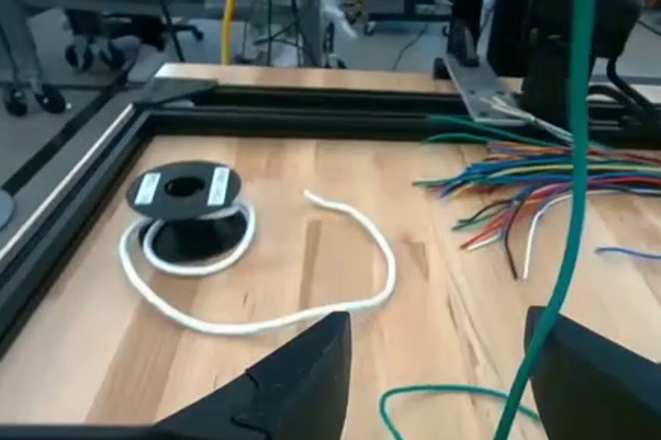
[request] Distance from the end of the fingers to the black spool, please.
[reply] 25.7cm
